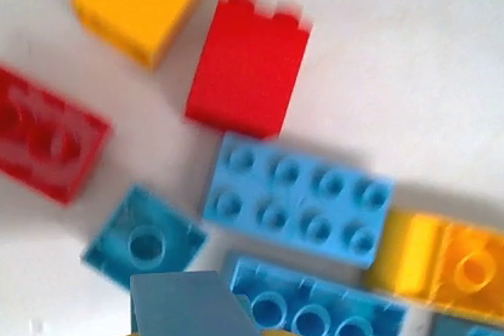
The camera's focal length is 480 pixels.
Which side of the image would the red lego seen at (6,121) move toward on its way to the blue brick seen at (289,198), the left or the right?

right

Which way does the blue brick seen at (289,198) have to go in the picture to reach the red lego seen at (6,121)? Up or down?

up

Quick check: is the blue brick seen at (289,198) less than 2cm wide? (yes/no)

No.

